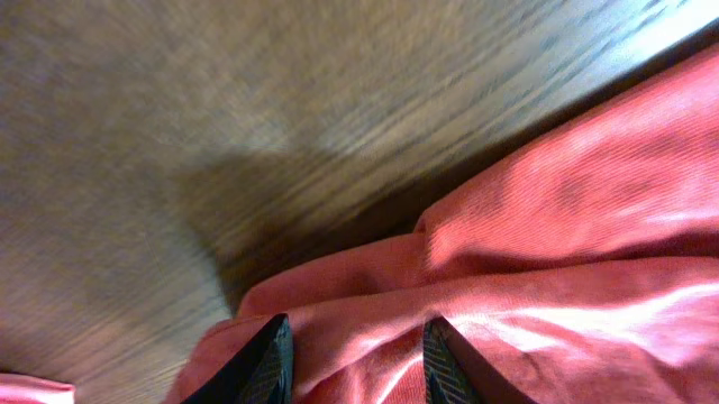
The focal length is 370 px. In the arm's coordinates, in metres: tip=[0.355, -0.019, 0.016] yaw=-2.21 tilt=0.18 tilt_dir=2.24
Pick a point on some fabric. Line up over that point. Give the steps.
Fabric: pixel (560, 257)
Spot straight below the gripper: (356, 331)
Error right in the picture: about 0.051 m
Error up in the picture: about 0.018 m
Picture right, in the arm's axes = (cos(yaw), sin(yaw)) = (cos(-2.21), sin(-2.21)) = (-0.597, -0.803)
Picture up, in the arm's axes = (-sin(yaw), cos(yaw)) = (0.803, -0.597)
Move = error right * picture right + error up * picture up = 0.051 * (-0.597, -0.803) + 0.018 * (0.803, -0.597) = (-0.016, -0.052) m
New position = tip + move = (0.355, -0.019) + (-0.016, -0.052) = (0.339, -0.071) m
Distance to move = sqrt((-0.016)^2 + (-0.052)^2) = 0.054 m
Lined up to begin with (within 0.02 m)? 0.054 >= 0.02, so no
